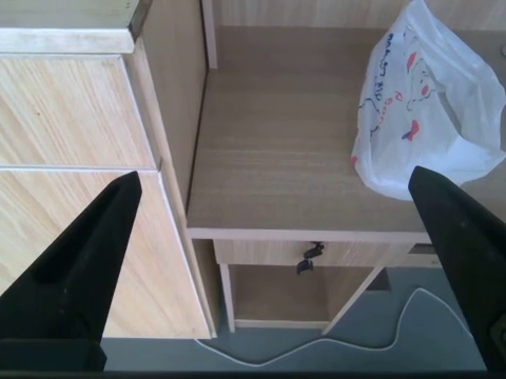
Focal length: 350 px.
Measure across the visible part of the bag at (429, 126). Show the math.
True size: about 22.3 cm
Edges: (367, 66), (480, 176)
Size in pixels = sqrt((480 - 367)^2 + (176 - 66)^2) = 158 px
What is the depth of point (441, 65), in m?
0.57
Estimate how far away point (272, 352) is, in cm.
102.6
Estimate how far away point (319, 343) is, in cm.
105.0
